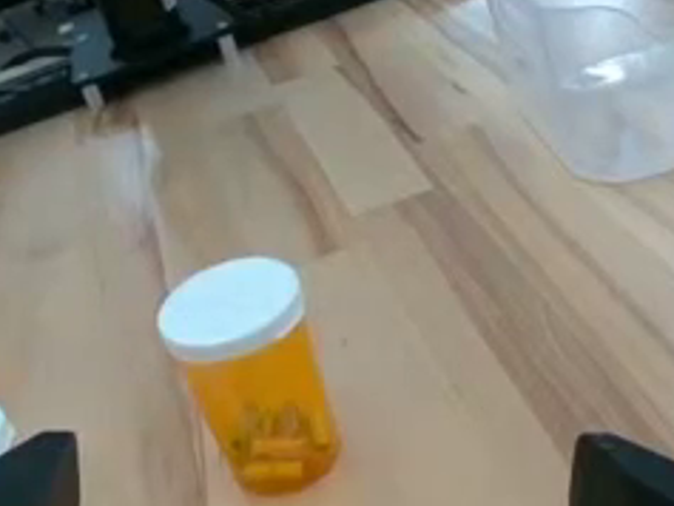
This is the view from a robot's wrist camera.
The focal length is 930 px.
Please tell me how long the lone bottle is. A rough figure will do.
3in
